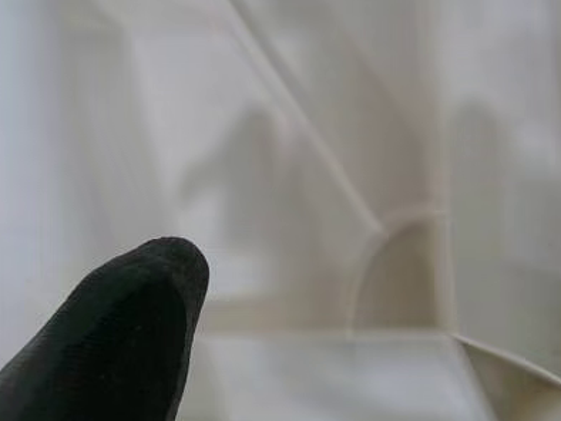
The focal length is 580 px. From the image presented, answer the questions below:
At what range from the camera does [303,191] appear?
0.21 meters

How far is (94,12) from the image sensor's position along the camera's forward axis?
23.6cm

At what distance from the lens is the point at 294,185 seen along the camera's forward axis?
21.6cm

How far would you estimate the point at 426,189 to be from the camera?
20.2 cm

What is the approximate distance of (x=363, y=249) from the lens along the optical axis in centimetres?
20.4

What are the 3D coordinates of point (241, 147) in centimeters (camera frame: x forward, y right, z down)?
(22.4, -1.5, -2.4)

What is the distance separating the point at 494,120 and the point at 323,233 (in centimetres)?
7.5

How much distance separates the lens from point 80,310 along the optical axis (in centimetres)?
7.6

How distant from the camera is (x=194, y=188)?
229 mm

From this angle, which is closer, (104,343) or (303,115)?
(104,343)

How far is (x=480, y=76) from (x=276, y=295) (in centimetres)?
11.0

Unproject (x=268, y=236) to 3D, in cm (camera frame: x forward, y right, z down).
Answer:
(21.8, -0.4, 1.1)

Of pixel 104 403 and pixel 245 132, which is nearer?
pixel 104 403

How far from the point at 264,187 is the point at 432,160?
0.212 feet

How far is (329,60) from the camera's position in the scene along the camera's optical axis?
0.23 m

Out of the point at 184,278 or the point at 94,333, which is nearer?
the point at 94,333

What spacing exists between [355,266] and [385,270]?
0.01 metres

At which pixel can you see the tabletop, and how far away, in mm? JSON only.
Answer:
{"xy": [315, 130], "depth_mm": 214}
